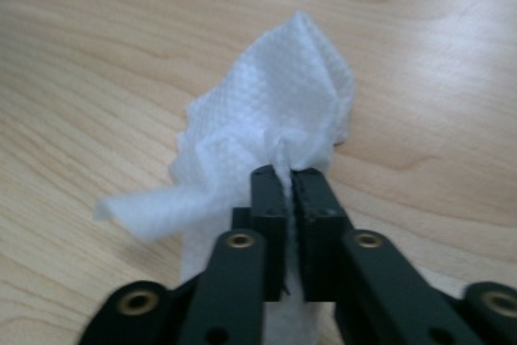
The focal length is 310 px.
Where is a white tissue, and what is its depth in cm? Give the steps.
Position in the image: (269, 118)
Edge pixels: (150, 239), (341, 56)
Size in the image = √((341 − 150)² + (239 − 56)²) = 265 px
Real size ≈ 9.3 cm
Depth = focal length × real size / size in the image = 310 × 9.3 / 265 = 10.9 cm
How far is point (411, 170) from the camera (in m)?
0.124
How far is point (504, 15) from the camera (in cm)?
16.7
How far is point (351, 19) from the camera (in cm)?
17.3
